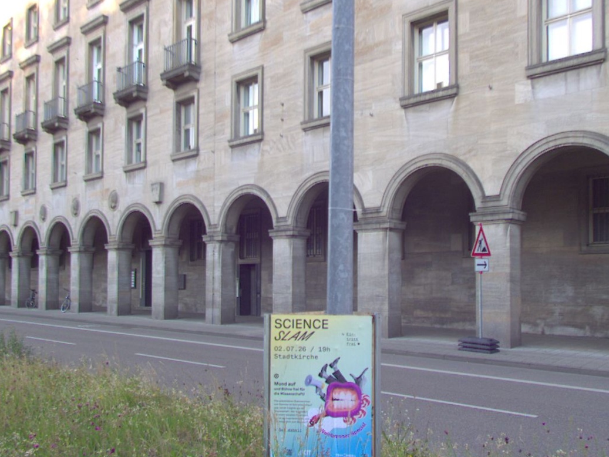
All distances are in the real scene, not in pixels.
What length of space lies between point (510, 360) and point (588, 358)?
1738 mm

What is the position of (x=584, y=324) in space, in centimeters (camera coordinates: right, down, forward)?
(783, 263, 1625)

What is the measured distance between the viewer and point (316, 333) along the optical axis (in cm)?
1861

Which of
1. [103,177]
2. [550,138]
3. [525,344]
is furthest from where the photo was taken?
[103,177]

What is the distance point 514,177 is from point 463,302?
559cm

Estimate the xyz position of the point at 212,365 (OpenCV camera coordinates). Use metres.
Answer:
(-1.82, 2.63, 11.47)

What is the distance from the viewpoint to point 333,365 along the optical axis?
12002mm

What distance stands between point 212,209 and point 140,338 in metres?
5.87

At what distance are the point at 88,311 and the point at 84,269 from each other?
207 cm

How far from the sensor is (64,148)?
30585 millimetres

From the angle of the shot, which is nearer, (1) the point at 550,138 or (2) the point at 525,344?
(1) the point at 550,138

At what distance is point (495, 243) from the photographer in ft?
47.9

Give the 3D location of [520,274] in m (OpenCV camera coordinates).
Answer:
(5.42, 1.12, 14.66)

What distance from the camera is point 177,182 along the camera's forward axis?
23.8m

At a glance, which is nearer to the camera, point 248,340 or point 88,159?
point 248,340

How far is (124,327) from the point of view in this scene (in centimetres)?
2260

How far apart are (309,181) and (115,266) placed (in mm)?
12193

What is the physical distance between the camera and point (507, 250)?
567 inches

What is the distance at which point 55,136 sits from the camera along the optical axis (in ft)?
103

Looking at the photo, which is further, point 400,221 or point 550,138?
point 400,221

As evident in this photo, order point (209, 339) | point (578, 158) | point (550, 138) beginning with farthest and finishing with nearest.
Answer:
point (209, 339) > point (578, 158) > point (550, 138)

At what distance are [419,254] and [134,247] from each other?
45.3 feet

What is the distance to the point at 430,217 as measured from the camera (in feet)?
65.1
